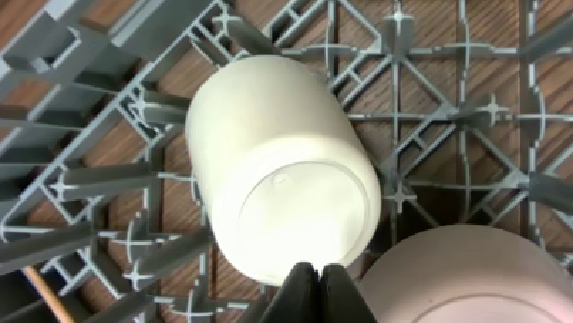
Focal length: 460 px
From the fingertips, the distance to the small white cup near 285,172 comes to 4 cm.
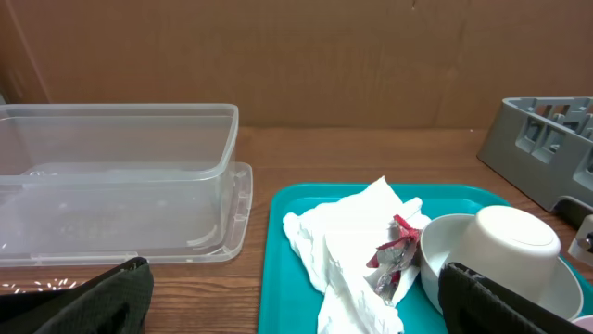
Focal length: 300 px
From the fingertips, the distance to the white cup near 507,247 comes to 20 cm.
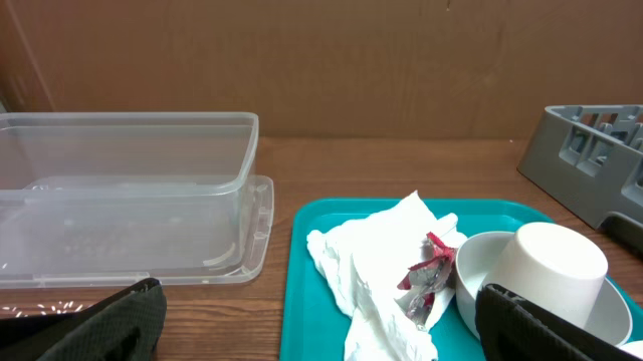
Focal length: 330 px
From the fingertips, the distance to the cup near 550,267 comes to 19 cm.
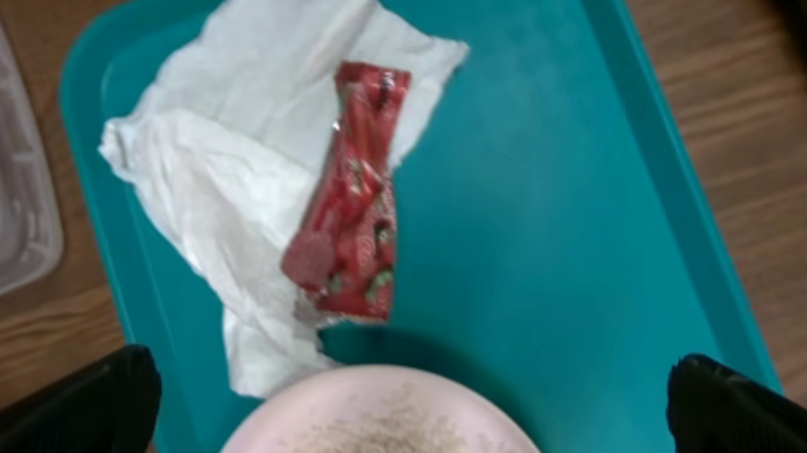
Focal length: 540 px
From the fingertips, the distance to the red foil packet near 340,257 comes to 15 cm.
